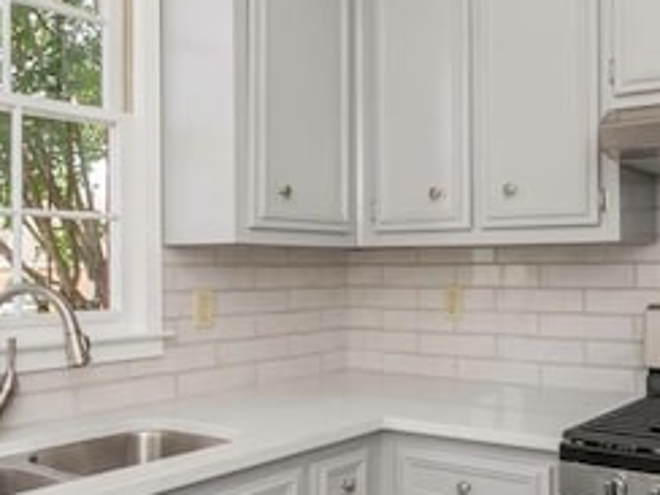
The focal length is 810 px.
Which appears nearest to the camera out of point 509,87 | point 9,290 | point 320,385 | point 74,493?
point 74,493

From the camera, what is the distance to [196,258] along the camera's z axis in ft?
8.47

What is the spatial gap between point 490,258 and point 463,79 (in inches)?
24.9

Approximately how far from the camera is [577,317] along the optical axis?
2511 mm

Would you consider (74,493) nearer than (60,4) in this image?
Yes

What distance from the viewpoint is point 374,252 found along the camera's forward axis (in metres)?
3.07

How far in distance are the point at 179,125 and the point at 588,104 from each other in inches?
46.2

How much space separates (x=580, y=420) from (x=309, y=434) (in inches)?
27.1

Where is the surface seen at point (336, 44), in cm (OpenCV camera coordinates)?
(4, -64, 263)

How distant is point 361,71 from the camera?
2.67 m

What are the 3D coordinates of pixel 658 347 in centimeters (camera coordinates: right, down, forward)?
(93, 28, 217)

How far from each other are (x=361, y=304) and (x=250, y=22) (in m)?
1.17

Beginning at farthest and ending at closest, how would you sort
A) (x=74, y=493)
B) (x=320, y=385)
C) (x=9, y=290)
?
(x=320, y=385) → (x=9, y=290) → (x=74, y=493)

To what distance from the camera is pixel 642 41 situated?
80.8 inches

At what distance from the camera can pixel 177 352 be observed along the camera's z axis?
2.51 m

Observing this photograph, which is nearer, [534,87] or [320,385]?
[534,87]

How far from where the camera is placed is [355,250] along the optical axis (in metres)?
3.11

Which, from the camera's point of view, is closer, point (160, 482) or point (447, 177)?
point (160, 482)

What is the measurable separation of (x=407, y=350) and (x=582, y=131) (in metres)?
1.12

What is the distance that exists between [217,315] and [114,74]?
0.77 m

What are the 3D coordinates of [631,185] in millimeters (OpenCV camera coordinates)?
(852, -176, 2196)

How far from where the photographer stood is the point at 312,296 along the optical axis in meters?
2.99

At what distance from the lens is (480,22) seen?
7.88 ft
